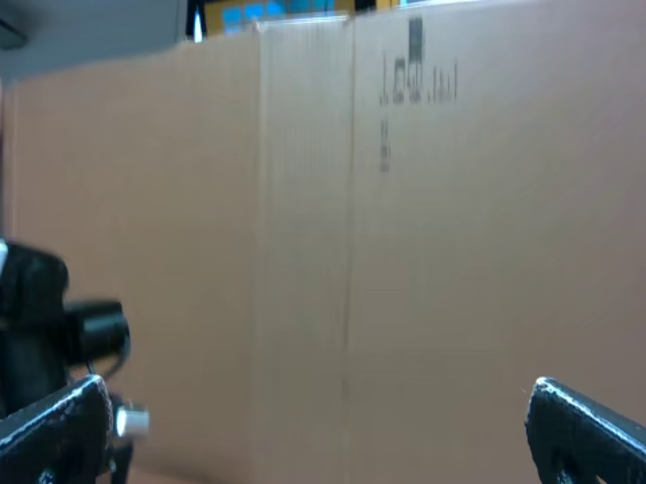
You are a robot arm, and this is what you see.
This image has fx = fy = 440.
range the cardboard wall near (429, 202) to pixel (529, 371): 25.7 cm
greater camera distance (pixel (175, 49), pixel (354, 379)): Pixel (175, 49)
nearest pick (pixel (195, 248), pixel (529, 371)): Pixel (529, 371)
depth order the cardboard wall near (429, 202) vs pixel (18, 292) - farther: The cardboard wall near (429, 202)
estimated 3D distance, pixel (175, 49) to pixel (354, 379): 62.9 cm
